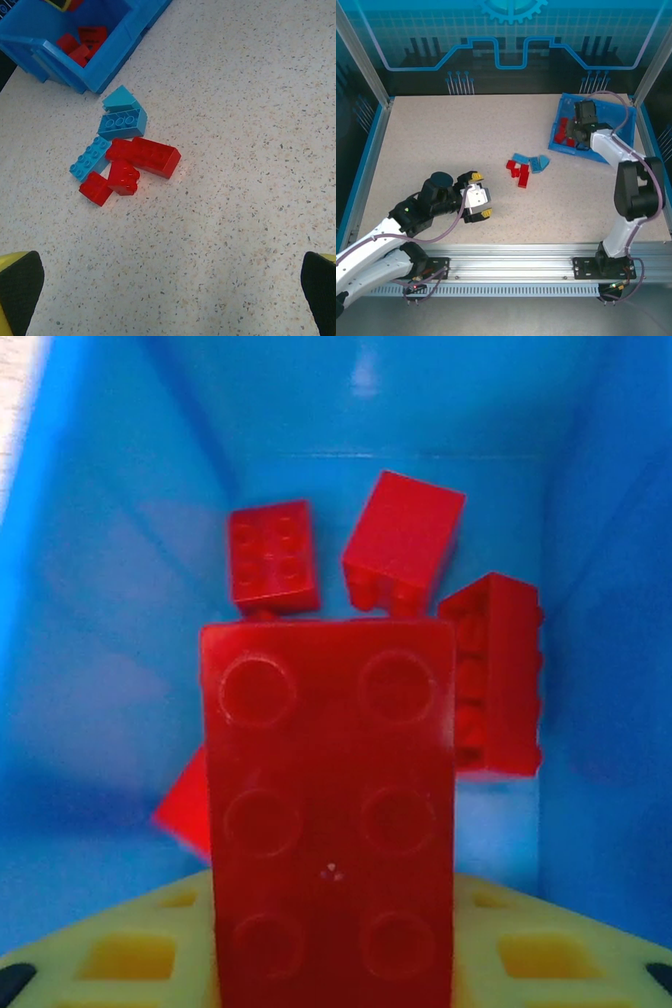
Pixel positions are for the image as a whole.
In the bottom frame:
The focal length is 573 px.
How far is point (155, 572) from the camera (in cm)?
17.5
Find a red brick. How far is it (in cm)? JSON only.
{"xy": [330, 832], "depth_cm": 6.6}
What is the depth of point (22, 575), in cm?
11.9
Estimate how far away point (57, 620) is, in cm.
13.0
